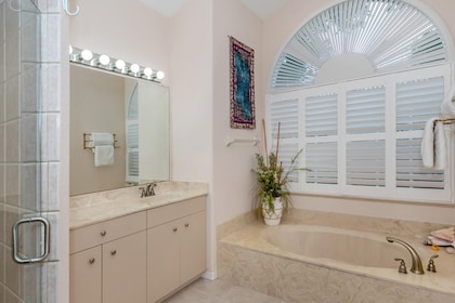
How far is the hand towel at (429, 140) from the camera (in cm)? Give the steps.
Endpoints: (428, 119), (427, 167)
Physical span: about 38.7 cm
Span in the image = sqrt((428 - 427)^2 + (167 - 119)^2) = 48 px
Focal length: about 270 px
Depth = focal length * physical span / span in the image = 270 * 38.7 / 48 = 217.7 cm
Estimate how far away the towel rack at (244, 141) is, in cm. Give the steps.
Endpoints: (226, 142), (259, 141)
Physical span: about 34.3 cm
Span in the image = sqrt((259 - 226)^2 + (142 - 141)^2) = 33 px
Depth = focal length * physical span / span in the image = 270 * 34.3 / 33 = 280.6 cm
